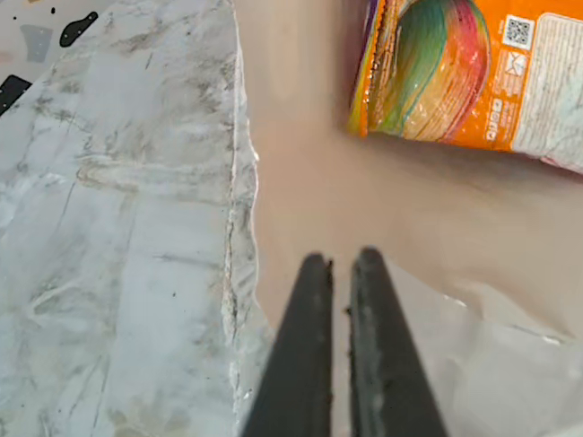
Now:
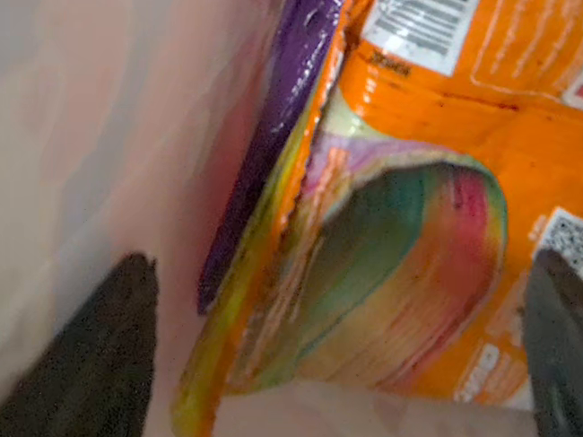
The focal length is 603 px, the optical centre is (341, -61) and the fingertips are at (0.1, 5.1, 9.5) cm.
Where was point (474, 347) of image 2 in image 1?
[489, 101]
